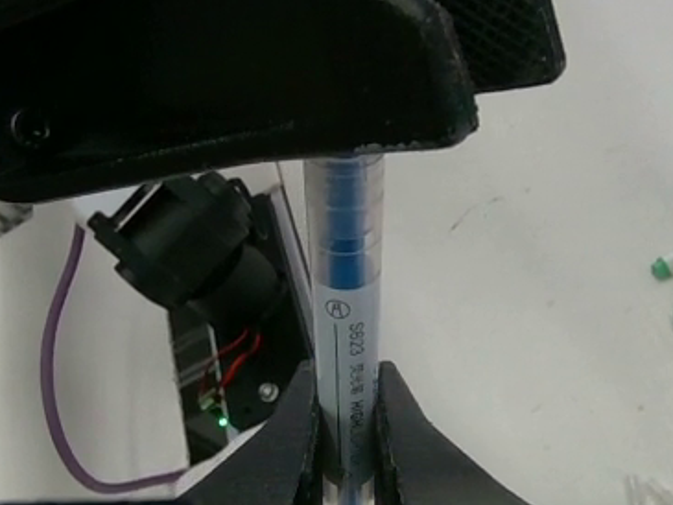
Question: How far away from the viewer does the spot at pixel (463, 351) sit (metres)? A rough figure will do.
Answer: around 0.46m

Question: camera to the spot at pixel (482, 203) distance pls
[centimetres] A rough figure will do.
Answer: around 52cm

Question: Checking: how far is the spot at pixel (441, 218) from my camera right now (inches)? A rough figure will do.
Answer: around 21in

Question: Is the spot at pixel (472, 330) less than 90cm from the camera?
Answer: yes

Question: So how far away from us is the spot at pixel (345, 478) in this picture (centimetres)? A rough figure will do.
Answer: around 12cm

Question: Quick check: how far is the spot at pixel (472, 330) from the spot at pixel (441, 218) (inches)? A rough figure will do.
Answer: around 4in

